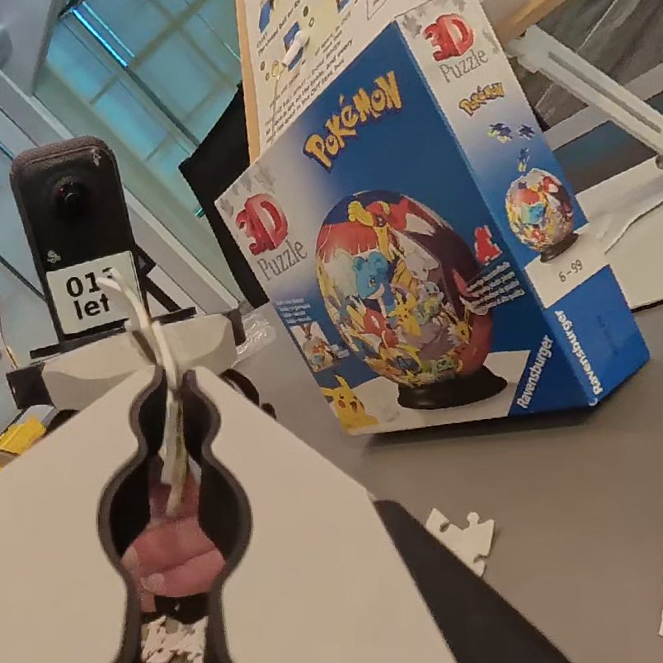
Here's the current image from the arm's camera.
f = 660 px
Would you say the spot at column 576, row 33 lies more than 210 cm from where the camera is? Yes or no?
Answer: yes
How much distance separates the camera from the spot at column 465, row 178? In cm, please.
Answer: 33.3 cm from the camera.
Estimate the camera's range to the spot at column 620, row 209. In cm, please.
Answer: Approximately 50.4 cm.
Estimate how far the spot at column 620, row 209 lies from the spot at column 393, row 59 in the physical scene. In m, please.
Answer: ~0.236 m
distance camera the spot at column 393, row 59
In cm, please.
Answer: The camera is 32.9 cm from the spot at column 393, row 59.
